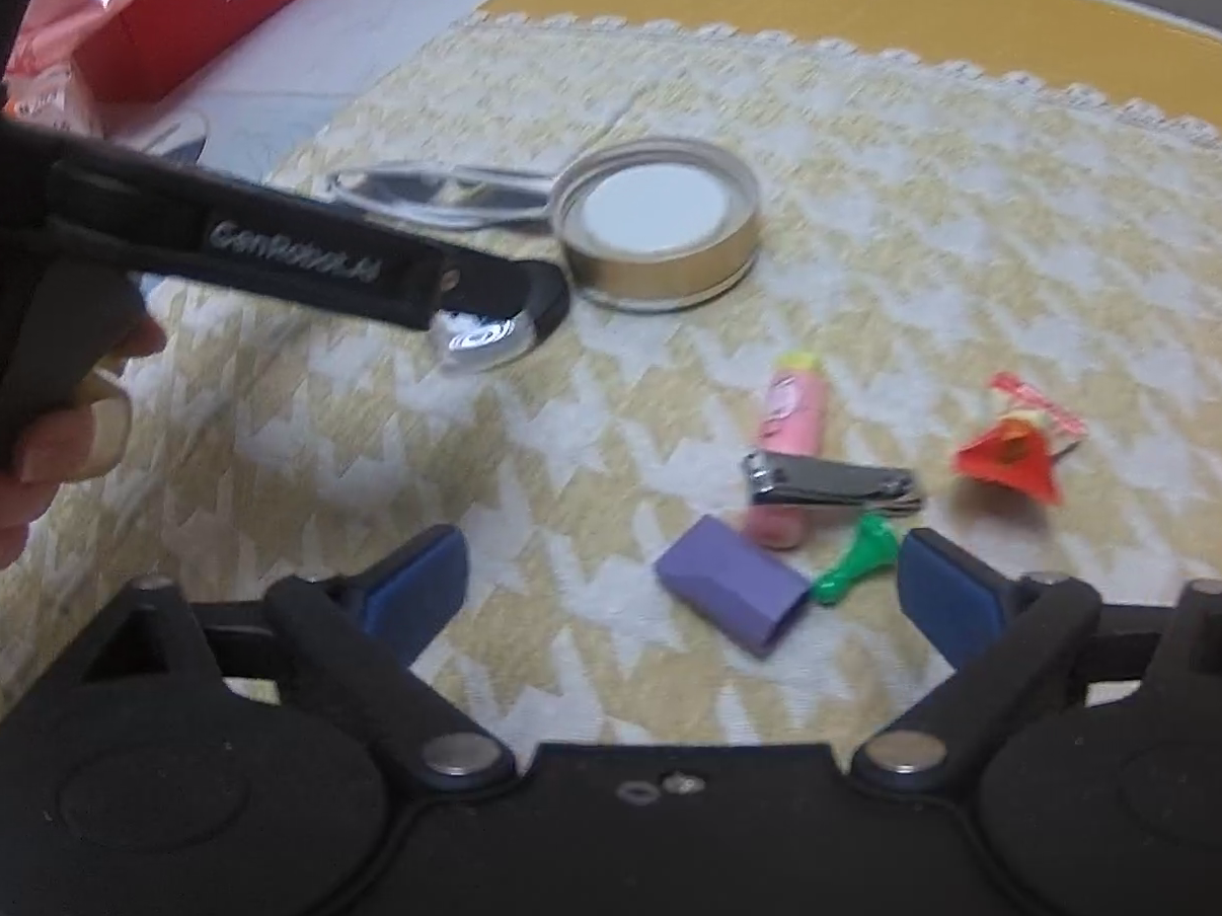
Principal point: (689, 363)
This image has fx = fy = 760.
<question>Can you work out the 3D position of the silver nail clipper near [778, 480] relative to the camera? Please use x right, y down, z forward and give the numbers in inches.</question>
<answer>(0.9, 1.2, 7.3)</answer>
<question>With axes x right, y down, z forward, give the vector in inches that goes from the camera to the pink tube.</question>
<answer>(1.2, 0.5, 8.5)</answer>
